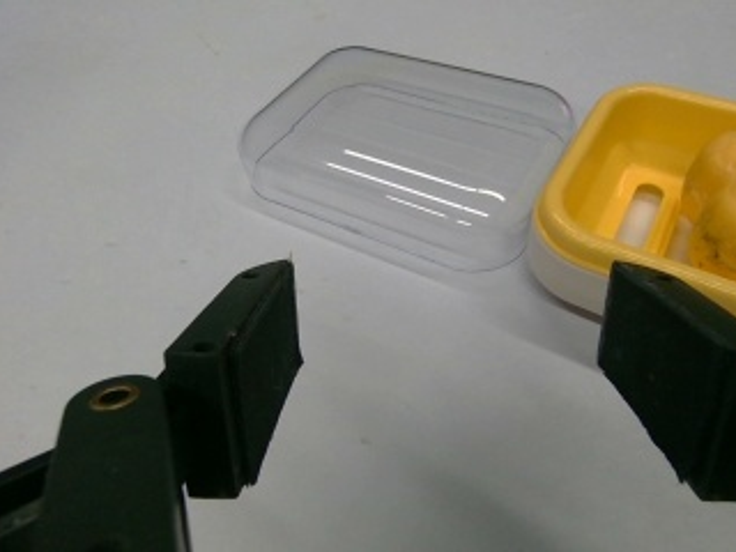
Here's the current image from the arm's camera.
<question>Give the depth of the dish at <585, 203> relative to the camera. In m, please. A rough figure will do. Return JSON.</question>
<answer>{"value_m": 0.17}</answer>
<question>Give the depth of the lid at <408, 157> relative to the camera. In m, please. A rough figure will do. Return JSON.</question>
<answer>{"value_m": 0.23}</answer>
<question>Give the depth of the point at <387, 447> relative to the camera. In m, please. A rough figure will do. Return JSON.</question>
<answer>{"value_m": 0.15}</answer>
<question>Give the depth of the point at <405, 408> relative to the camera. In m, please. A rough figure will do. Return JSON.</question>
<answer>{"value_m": 0.16}</answer>
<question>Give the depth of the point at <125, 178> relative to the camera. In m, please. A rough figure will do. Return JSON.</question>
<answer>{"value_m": 0.25}</answer>
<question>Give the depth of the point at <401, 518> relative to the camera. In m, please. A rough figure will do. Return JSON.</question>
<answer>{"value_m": 0.14}</answer>
